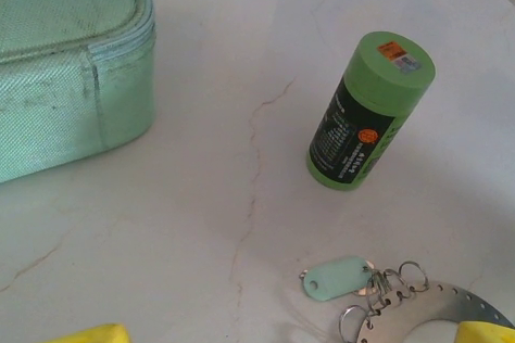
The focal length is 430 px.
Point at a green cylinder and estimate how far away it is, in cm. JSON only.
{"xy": [389, 73], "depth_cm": 24.1}
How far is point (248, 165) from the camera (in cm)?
31.3
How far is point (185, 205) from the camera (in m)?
0.281
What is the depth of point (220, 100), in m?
0.342
